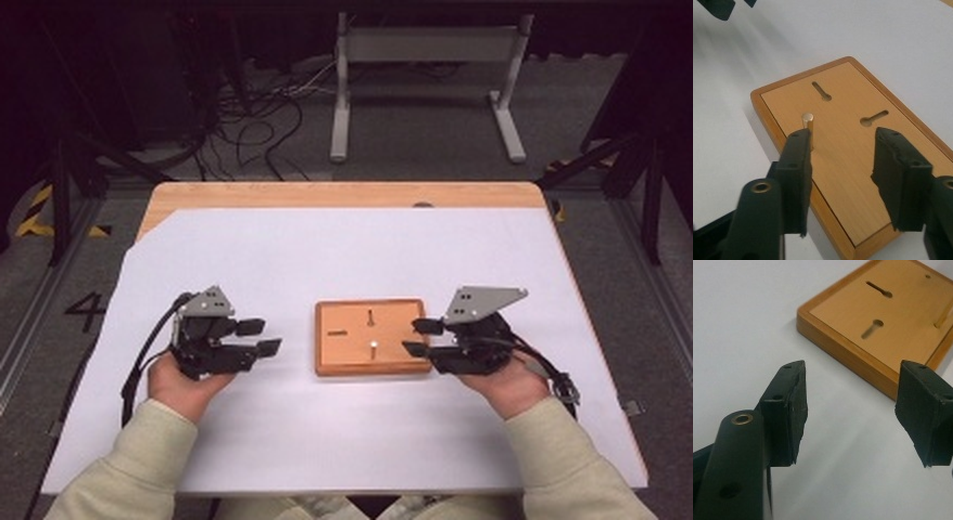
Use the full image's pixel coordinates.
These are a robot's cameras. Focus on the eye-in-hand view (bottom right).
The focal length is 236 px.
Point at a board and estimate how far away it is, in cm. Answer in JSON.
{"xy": [890, 320], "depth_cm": 21.5}
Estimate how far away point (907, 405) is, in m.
0.10
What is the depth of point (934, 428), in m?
0.08
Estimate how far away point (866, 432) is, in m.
0.17
